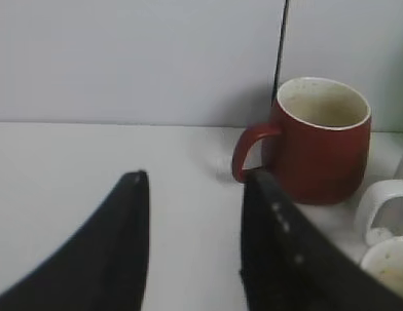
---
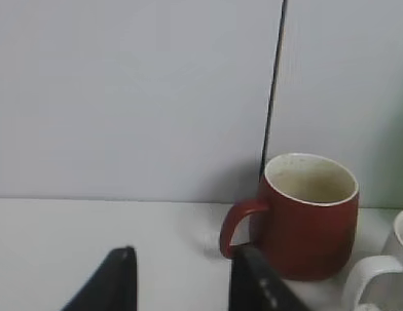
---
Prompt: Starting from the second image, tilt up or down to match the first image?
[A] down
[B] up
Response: [A] down

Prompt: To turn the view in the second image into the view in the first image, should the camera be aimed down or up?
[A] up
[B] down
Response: [B] down

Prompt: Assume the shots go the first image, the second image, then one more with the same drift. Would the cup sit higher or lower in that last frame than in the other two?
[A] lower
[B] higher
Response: [A] lower

